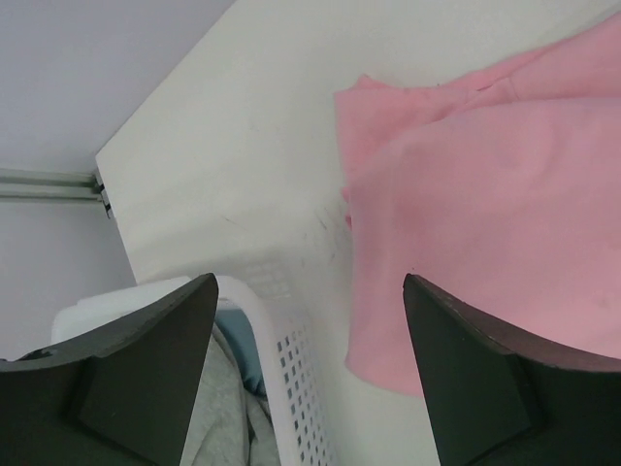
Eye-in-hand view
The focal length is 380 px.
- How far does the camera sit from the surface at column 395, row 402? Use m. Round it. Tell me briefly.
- 0.29 m, roughly.
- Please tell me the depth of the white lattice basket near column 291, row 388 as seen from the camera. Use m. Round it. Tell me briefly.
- 0.25 m.
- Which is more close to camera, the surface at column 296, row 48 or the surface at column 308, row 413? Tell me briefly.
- Going with the surface at column 308, row 413.
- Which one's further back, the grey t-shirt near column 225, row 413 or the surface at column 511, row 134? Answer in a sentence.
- The grey t-shirt near column 225, row 413 is further away.
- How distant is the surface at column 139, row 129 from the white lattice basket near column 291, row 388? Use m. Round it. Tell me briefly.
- About 0.35 m, straight-line.
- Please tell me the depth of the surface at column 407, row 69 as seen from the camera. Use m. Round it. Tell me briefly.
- Looks like 0.27 m.
